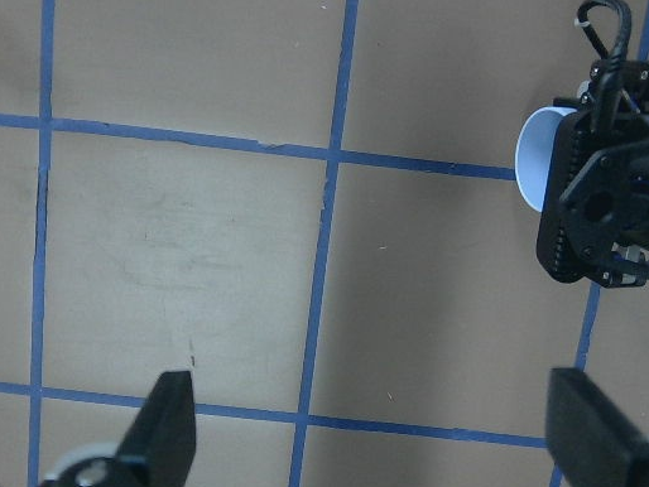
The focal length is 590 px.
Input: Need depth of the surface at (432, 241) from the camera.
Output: 19.8 inches
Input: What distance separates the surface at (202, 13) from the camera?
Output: 18.5 inches
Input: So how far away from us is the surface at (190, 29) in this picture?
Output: 18.5 inches
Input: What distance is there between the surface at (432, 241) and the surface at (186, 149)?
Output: 8.7 inches
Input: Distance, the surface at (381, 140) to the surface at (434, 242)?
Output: 3.9 inches
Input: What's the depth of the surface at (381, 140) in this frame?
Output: 19.2 inches
